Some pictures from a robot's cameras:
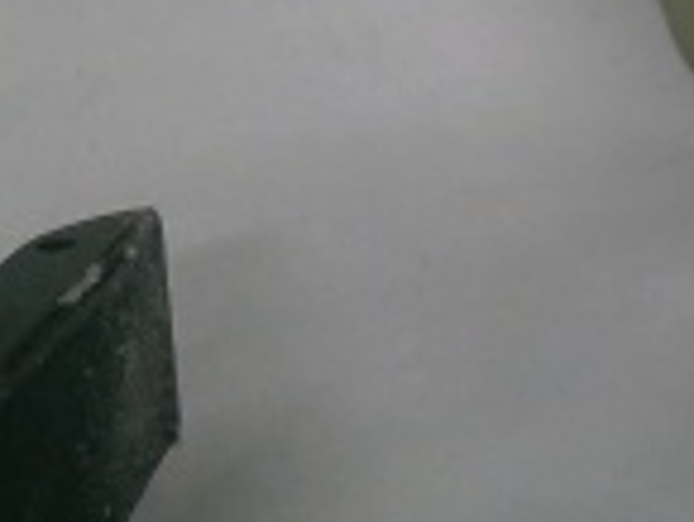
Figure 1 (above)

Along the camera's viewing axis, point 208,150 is 13.0 cm out.
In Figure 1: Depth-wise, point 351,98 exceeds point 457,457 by 2.2 cm.
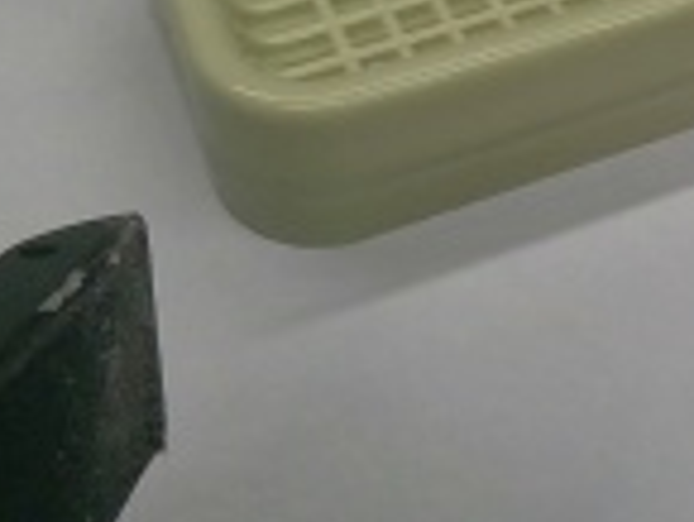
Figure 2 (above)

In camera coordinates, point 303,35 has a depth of 18.3 cm.
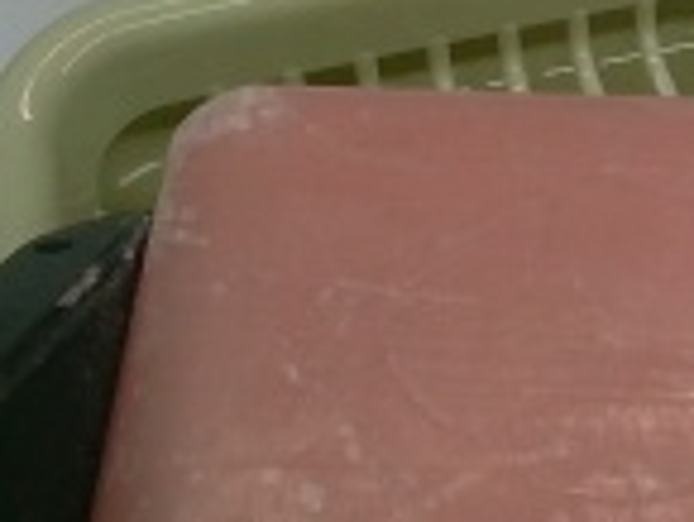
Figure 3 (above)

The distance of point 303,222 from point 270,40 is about 5.5 cm.
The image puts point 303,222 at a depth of 8.3 cm.
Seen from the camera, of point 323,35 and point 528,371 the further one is point 323,35.
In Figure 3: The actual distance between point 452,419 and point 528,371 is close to 0.7 cm.
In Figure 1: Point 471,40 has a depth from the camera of 13.3 cm.
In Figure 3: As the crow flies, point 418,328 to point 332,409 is 0.9 cm.
